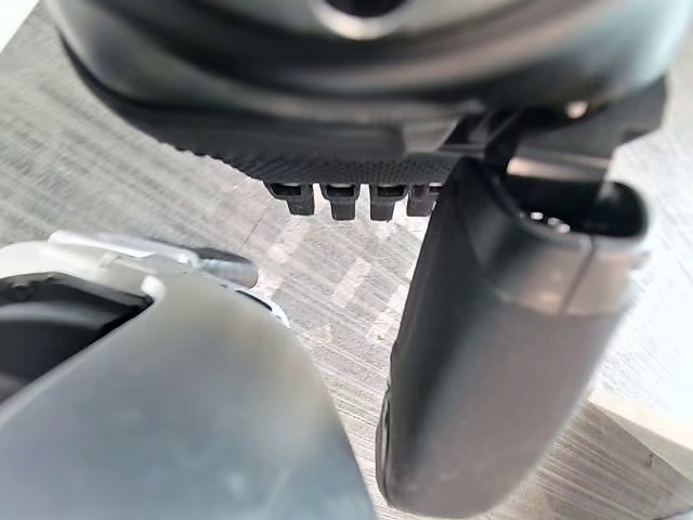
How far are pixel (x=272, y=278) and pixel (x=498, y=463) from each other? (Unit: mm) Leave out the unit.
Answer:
555
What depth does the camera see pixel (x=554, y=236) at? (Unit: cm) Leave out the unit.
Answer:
4
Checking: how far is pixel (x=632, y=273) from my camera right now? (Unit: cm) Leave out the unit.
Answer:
5
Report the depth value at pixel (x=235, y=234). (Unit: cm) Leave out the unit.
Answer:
59
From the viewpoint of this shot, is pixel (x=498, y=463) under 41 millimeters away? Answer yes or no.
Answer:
no
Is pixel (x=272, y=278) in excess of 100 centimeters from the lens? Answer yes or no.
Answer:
no
